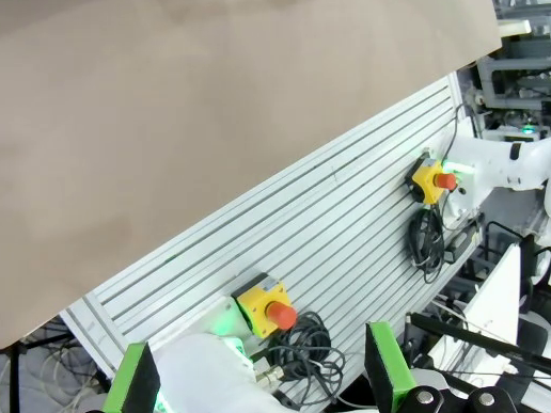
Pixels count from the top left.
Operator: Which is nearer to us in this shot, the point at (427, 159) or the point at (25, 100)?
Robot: the point at (25, 100)
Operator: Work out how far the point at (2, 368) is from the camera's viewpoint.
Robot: 1044 mm
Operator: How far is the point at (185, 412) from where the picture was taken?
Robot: 476 mm
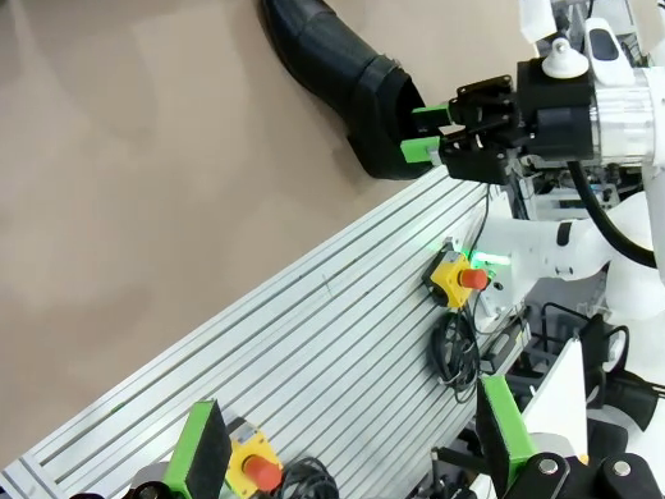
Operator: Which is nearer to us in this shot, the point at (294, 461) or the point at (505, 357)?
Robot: the point at (294, 461)
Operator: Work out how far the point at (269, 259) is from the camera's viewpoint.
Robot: 467 mm
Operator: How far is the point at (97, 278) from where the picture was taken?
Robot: 355 mm
